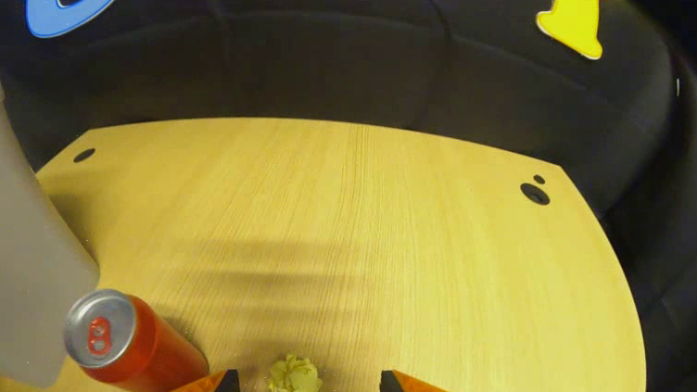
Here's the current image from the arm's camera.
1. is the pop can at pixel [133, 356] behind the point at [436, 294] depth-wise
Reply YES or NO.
NO.
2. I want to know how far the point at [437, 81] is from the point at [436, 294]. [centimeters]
43.4
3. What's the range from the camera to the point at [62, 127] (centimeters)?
45.5
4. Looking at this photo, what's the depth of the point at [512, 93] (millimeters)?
491
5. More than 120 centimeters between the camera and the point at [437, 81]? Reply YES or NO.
NO.
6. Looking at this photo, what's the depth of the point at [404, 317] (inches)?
9.0
